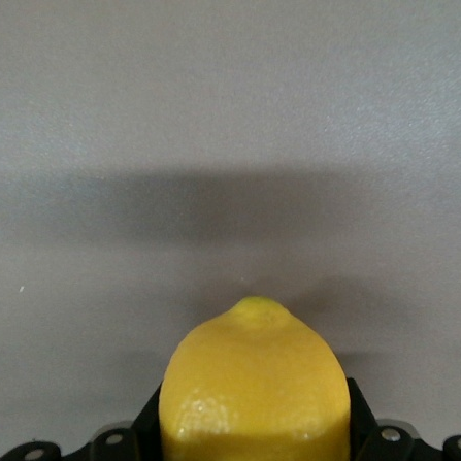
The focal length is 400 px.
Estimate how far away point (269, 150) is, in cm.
15.0
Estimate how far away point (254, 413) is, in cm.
10.6
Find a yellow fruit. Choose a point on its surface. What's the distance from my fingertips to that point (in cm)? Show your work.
Where the fingertips would meet: pixel (259, 394), depth ~ 16.4 cm
Yellow fruit: pixel (255, 399), depth ~ 10.8 cm
Forward = object depth - fingertip depth = 10.8 - 16.4 = -5.6 cm
Right of the fingertips ~ 0.2 cm
Down from the fingertips ~ -1.9 cm
Total distance = sqrt(forward**2 + right**2 + down**2) = sqrt((-5.6)**2 + 0.2**2 + (-1.9)**2) = 5.9 cm
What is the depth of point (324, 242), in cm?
15.6
